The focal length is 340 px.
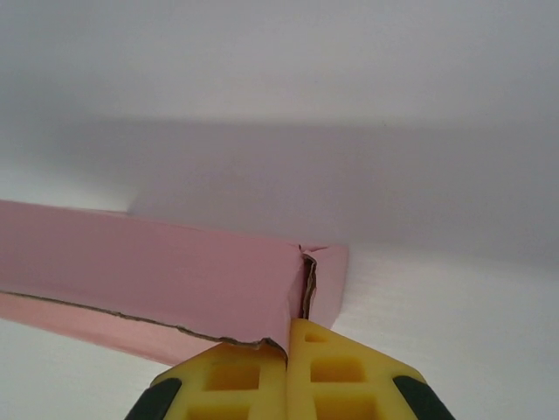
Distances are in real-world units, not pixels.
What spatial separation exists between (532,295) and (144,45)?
285 millimetres

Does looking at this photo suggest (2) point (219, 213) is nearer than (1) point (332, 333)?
No

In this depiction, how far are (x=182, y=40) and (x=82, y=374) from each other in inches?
9.25

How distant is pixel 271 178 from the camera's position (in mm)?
206

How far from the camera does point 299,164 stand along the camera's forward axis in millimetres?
203

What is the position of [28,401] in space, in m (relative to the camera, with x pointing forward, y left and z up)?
(0.231, 0.173, -0.131)

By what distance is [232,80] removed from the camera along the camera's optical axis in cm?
22.2

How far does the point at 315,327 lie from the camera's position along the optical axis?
0.282 ft

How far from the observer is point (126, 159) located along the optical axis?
0.236m

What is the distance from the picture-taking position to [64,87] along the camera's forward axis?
260 mm

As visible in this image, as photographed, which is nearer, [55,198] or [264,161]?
[264,161]

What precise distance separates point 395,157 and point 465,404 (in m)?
0.129

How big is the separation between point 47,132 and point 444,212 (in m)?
0.283

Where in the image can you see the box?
(148, 262)

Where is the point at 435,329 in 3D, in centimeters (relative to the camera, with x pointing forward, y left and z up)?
(17.2, -7.8, -6.1)

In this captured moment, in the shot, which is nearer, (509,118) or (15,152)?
(509,118)

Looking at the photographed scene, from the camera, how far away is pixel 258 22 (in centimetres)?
22.3

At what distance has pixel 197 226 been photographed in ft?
0.704
